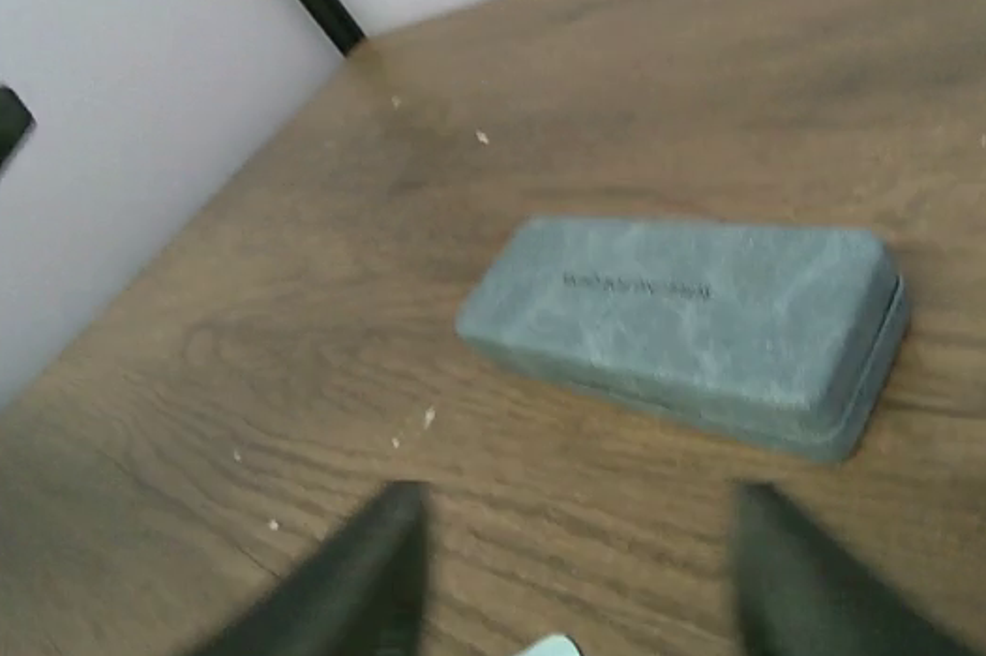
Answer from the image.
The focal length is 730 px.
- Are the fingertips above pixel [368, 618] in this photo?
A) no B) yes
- B) yes
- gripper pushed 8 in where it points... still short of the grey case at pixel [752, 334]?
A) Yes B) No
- B) No
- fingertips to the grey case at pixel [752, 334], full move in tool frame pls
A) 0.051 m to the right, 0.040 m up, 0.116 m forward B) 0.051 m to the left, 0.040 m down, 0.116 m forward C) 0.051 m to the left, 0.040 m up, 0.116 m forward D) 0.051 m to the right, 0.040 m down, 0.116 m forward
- D) 0.051 m to the right, 0.040 m down, 0.116 m forward
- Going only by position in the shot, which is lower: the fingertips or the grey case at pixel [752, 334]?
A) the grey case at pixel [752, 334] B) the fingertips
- B) the fingertips
